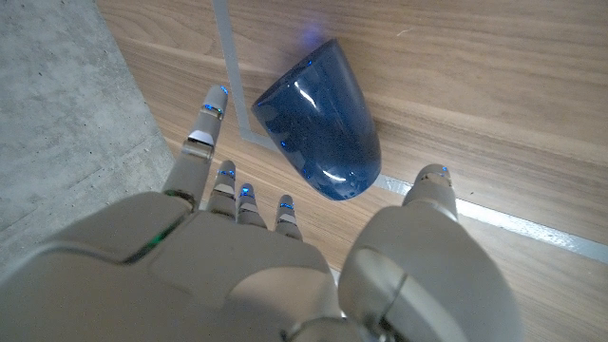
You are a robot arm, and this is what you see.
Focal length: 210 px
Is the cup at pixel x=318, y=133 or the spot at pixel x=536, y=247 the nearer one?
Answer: the cup at pixel x=318, y=133
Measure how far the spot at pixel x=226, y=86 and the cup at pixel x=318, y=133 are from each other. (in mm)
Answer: 170 mm
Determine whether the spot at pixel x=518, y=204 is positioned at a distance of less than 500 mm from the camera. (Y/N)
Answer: Y
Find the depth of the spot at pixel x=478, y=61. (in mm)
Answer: 145 mm
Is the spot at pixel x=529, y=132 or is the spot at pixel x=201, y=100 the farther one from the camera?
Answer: the spot at pixel x=201, y=100
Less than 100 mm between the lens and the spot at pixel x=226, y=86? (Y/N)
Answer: N
